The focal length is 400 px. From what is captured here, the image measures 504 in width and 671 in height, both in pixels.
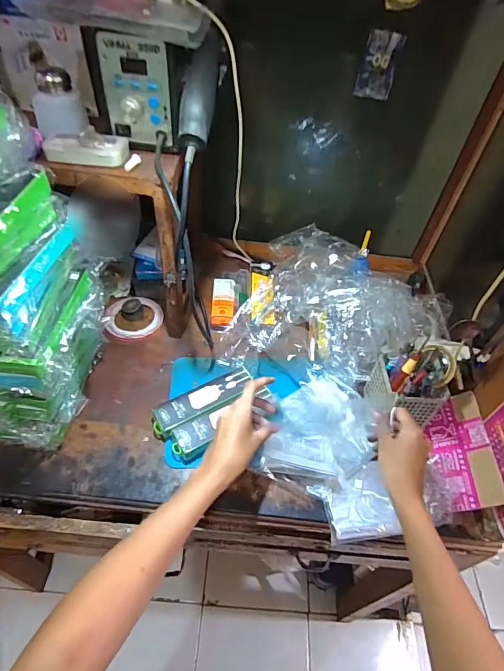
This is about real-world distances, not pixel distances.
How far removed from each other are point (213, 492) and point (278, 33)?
0.977 meters

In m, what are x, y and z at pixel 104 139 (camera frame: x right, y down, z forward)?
(-0.185, -0.246, 0.498)

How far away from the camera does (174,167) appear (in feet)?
1.692

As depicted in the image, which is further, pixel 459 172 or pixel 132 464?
pixel 459 172

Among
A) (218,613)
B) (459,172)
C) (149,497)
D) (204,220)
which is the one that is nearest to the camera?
(149,497)

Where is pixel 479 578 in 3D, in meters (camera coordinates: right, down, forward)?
(0.699, 0.749, 1.221)

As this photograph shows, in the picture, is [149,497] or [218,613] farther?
[218,613]

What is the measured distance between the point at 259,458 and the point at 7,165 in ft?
1.468

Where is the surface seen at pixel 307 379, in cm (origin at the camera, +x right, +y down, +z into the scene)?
(9.2, 7.3, 65.3)

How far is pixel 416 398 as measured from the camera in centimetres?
54.5

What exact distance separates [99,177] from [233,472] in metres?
0.395

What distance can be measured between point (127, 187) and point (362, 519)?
1.707ft

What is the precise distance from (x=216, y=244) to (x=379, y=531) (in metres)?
0.607

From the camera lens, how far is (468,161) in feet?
2.243

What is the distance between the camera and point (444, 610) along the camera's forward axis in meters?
0.348

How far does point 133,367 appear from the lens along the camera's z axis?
2.152ft

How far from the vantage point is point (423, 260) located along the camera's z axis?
81.8cm

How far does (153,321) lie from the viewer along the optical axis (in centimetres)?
72.3

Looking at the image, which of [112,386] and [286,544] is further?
[112,386]

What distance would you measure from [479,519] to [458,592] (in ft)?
0.697

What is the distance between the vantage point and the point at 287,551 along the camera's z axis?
1.896ft

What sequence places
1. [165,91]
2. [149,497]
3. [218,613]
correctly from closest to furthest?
1. [165,91]
2. [149,497]
3. [218,613]

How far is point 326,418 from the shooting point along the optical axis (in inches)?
23.68
